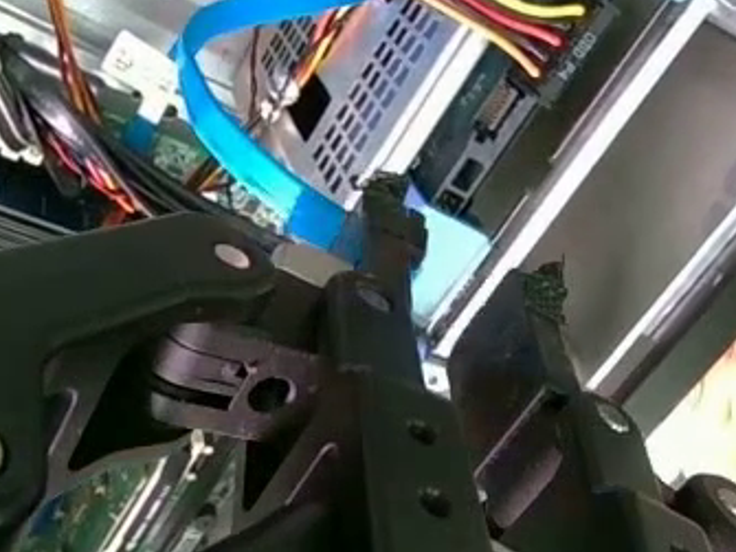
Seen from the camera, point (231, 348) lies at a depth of 0.108 m.
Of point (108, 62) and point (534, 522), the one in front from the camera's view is point (534, 522).
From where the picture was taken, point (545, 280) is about 0.154 m away.
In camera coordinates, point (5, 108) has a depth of 0.243 m.
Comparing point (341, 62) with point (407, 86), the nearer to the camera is point (407, 86).
